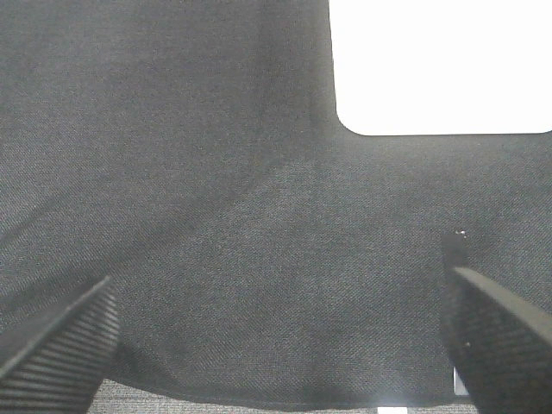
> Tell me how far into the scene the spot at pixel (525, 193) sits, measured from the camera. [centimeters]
39 centimeters
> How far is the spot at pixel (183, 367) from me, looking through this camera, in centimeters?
32 centimeters
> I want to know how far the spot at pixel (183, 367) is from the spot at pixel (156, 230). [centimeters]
12 centimeters
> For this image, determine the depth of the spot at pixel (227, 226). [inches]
15 inches
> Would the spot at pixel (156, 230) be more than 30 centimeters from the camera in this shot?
yes
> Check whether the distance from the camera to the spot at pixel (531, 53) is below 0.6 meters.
yes
